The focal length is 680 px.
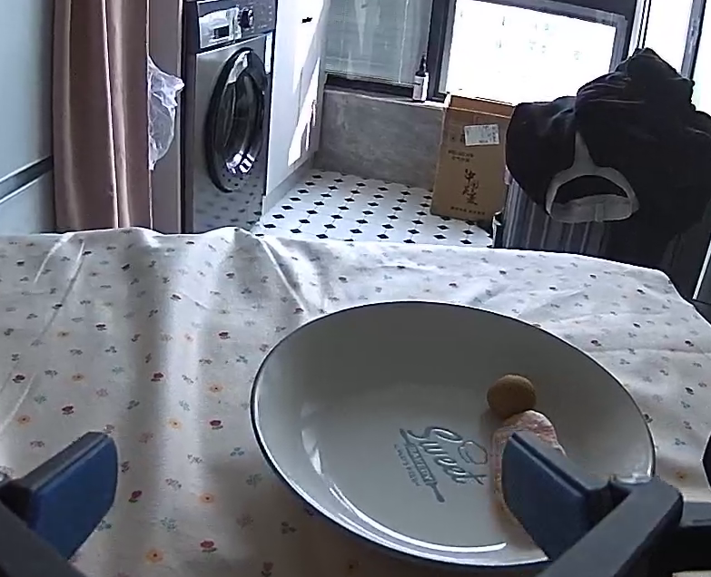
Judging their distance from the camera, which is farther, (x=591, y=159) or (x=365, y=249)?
(x=591, y=159)

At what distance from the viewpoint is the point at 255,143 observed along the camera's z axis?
210.0 cm

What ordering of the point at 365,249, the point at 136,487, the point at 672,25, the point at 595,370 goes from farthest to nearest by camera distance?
the point at 672,25 → the point at 365,249 → the point at 595,370 → the point at 136,487

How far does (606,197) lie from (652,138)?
5.67 inches

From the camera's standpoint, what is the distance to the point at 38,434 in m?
0.323

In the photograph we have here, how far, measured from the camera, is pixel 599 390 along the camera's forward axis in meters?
0.366

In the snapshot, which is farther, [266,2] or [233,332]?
[266,2]

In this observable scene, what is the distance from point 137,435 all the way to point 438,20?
2.677 metres

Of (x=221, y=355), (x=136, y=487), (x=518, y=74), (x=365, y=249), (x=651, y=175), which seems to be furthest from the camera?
(x=518, y=74)

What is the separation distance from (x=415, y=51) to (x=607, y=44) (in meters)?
0.837

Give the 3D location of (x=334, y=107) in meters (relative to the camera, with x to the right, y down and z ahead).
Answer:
(-0.085, -0.780, 2.843)

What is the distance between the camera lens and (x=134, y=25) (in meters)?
1.195

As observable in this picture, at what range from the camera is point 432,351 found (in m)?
0.402

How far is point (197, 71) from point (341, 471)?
1.499 m

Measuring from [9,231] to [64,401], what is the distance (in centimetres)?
85.7

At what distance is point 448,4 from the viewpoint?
263.2cm

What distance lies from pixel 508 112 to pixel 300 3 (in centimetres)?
87.3

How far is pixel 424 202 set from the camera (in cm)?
269.7

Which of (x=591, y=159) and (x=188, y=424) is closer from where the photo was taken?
(x=188, y=424)

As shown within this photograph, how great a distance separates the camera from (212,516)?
11.65 inches

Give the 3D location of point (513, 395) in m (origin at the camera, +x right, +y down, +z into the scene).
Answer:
(0.088, 0.059, 0.367)

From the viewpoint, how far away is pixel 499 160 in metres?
2.423

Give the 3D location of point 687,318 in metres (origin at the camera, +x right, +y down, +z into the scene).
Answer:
(0.282, 0.026, 0.523)
